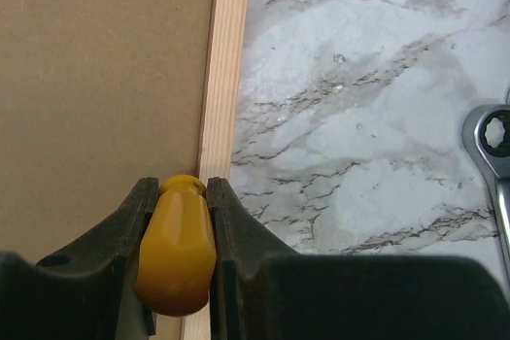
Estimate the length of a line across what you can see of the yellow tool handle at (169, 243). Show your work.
True span ≈ 1.7 cm
Opposite edges: (142, 240), (215, 250)
Span in the image = √((215 − 142)² + (250 − 240)²) = 74 px
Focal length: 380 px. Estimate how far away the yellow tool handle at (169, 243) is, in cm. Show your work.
Depth = focal length × true span ÷ span in the image = 380 × 1.7 ÷ 74 = 8.7 cm
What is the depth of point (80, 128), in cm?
19.7
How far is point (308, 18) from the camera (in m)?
0.21
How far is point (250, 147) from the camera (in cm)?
21.1
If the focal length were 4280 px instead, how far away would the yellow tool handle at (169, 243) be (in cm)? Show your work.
Depth = focal length × true span ÷ span in the image = 4280 × 1.7 ÷ 74 = 98.3 cm
